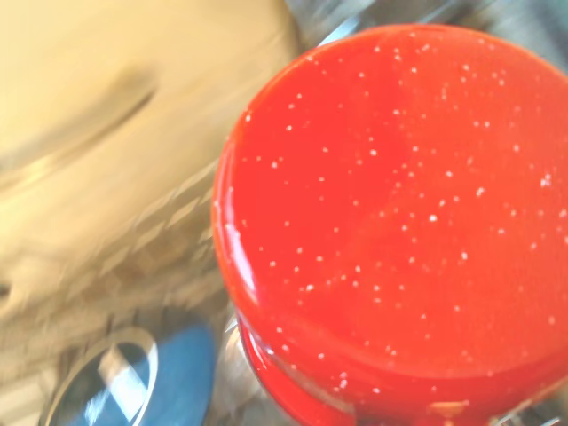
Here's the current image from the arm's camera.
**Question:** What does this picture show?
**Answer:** A close view of a round, shiny red object with white speckles, with a blue item with a clear, rimmed part and a light wooden-looking surface blurred behind it.

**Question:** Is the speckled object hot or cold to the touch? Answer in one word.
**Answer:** Unknown

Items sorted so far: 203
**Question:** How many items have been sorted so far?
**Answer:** 203 items

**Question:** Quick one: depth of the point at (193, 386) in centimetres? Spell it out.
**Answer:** forty-one centimetres

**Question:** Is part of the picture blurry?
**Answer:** Yes, part is blurry.

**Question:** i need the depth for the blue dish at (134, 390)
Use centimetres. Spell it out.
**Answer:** forty-two centimetres

